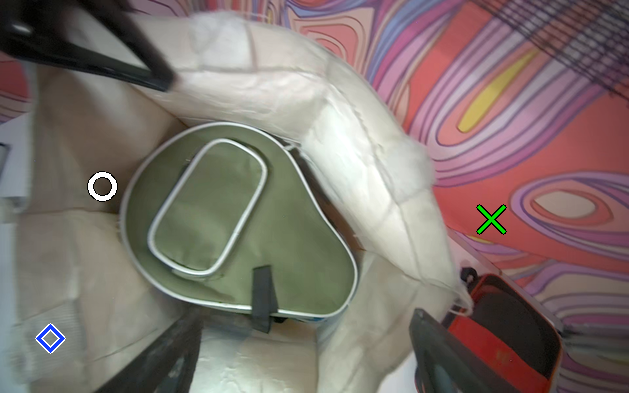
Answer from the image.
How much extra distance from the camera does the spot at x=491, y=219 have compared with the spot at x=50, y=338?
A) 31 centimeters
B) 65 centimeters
A
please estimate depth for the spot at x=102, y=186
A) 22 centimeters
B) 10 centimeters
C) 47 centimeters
A
